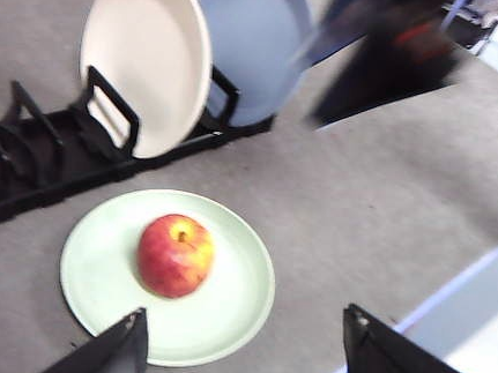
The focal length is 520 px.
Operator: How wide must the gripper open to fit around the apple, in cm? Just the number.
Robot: 6.8
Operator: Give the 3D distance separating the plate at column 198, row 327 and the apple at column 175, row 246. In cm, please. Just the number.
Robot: 8.2
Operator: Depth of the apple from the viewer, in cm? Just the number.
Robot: 46.4
